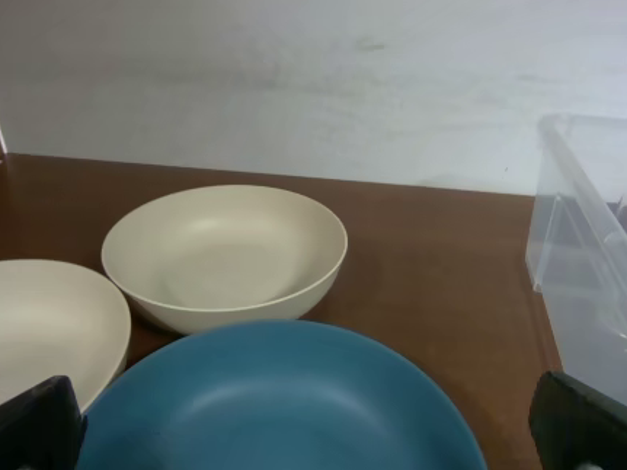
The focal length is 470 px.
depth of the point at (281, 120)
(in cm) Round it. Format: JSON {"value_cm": 61}
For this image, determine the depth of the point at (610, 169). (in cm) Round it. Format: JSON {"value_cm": 43}
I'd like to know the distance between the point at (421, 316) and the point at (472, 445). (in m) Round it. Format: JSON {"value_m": 0.17}
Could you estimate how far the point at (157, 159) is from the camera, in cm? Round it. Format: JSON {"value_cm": 66}
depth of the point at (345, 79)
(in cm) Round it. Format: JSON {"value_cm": 57}
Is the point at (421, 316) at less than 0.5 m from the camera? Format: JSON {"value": true}
